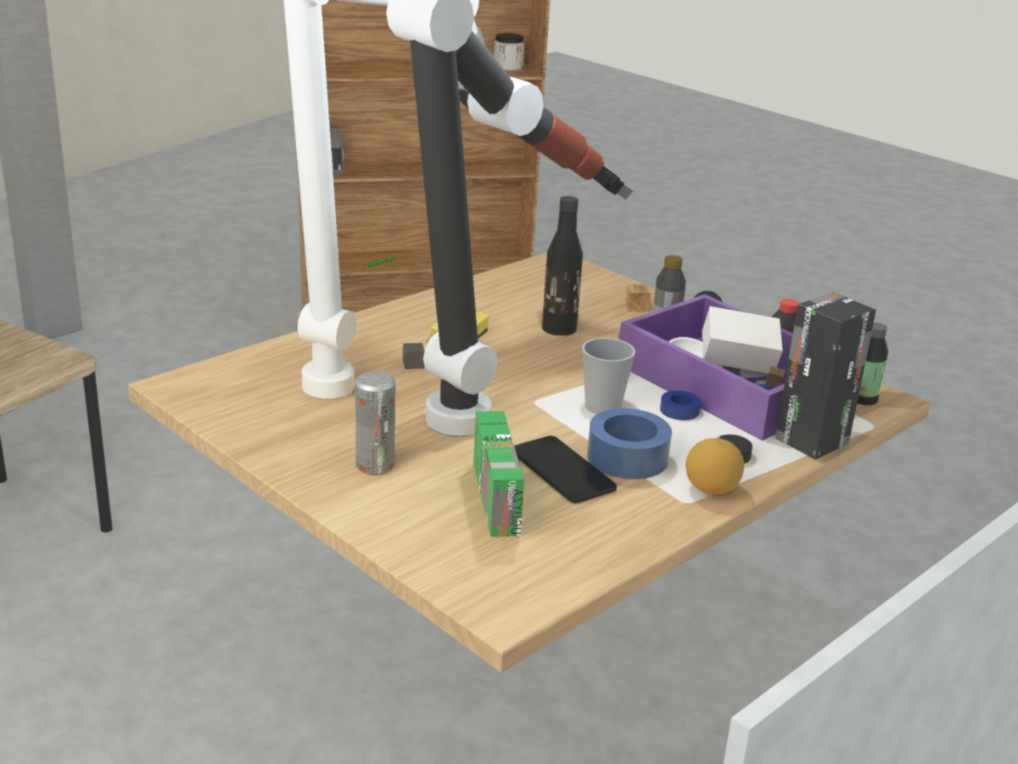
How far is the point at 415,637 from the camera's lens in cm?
274.7

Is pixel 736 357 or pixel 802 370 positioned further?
pixel 736 357

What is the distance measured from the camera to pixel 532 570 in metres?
1.52

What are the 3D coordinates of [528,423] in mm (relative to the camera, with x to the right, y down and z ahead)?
(28, 60, 1840)

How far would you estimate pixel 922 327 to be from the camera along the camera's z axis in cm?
438.0

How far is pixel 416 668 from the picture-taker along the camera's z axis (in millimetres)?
2656

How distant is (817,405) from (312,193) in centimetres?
75.9

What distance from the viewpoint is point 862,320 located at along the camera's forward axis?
5.639 feet

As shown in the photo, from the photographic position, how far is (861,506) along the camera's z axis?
3.32 metres

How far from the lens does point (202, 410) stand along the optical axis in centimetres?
182.3

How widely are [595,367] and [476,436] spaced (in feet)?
0.79

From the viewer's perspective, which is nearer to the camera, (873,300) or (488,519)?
(488,519)

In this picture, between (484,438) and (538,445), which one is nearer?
(484,438)

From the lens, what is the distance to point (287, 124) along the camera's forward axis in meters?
6.17

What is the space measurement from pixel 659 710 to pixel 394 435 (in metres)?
1.18

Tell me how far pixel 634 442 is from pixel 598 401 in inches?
6.55

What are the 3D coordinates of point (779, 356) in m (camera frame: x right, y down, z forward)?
(0.408, -0.039, 1.893)
